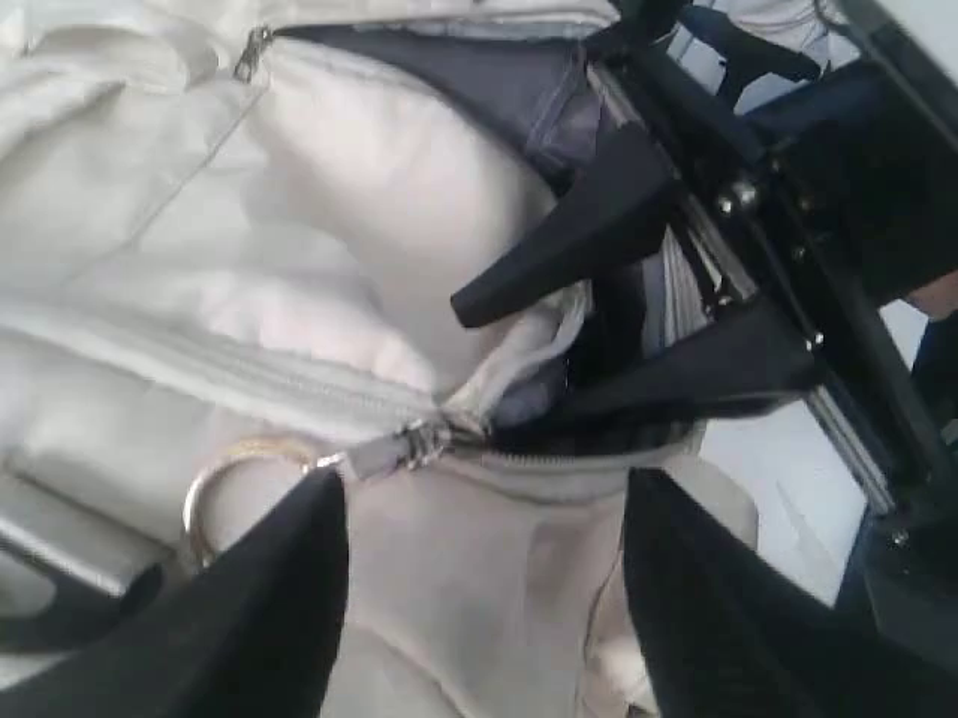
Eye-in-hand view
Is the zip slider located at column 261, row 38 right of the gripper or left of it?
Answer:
left
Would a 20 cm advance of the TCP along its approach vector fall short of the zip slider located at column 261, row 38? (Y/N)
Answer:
Y.
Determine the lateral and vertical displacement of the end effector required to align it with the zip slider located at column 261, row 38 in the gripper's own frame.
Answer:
Left: 11.9 cm, then up: 7.7 cm.
